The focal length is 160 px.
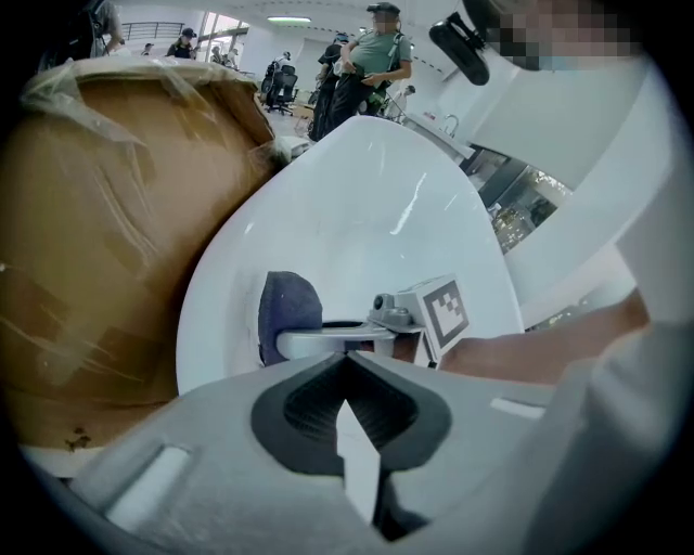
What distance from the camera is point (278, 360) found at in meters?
0.141

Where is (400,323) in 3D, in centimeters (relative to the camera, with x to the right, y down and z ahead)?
(5.2, 4.6, 14.9)

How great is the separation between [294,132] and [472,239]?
2857 millimetres

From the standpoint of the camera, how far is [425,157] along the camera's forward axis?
72.4cm

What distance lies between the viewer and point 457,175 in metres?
0.687

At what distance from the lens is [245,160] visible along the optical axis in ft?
0.554

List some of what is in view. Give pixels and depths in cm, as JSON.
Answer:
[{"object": "tub", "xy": [358, 218], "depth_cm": 84.9}, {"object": "cloth", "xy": [287, 309], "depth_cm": 15.0}]

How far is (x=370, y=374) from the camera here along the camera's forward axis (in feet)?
0.259

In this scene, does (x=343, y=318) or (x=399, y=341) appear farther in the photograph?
(x=343, y=318)

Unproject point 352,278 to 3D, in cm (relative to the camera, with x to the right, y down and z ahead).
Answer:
(2.6, 0.8, 68.8)

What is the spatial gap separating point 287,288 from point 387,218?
829 mm

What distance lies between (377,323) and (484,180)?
1640 mm

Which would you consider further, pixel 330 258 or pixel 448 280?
pixel 330 258

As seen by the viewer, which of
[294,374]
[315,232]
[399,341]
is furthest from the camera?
[315,232]

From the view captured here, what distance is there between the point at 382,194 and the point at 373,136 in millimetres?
301

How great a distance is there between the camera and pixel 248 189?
0.603ft

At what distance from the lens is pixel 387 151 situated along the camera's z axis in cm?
71.6

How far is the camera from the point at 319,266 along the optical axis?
61.0 cm
